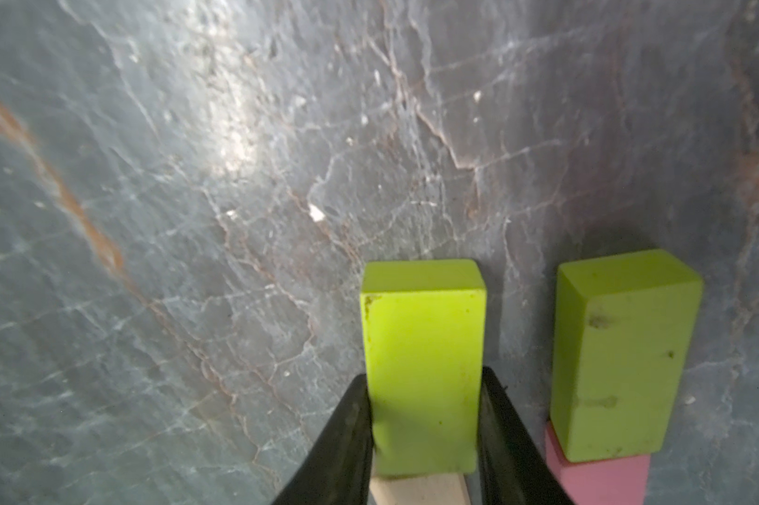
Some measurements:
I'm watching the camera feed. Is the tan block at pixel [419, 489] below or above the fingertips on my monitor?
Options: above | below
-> below
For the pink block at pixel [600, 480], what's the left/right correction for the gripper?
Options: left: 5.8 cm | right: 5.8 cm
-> right: 5.8 cm
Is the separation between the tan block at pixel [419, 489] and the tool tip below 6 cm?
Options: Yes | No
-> Yes
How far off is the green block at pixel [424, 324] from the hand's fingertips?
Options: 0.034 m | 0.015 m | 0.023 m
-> 0.034 m
